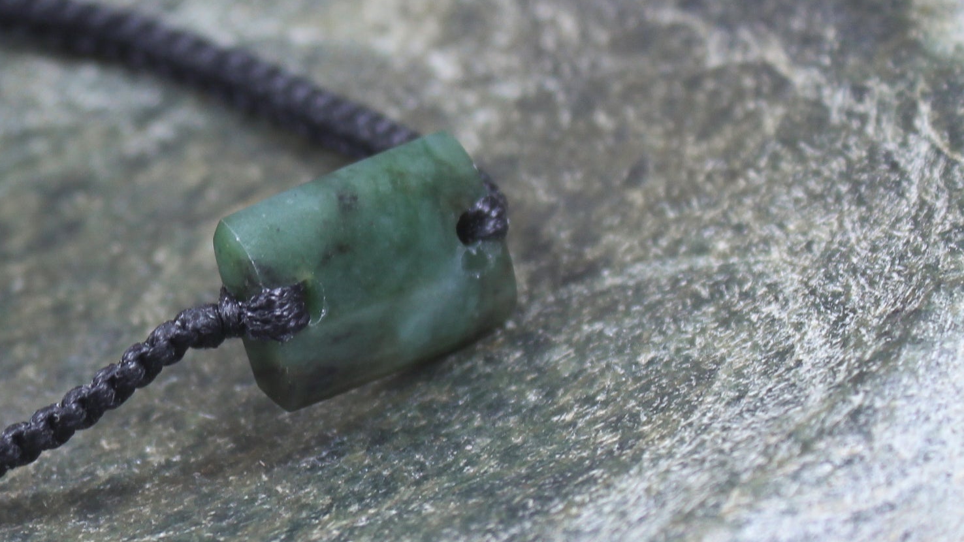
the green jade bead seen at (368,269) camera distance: 17.3 cm
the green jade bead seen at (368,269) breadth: 1.7 cm
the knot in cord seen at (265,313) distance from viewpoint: 17.0 cm
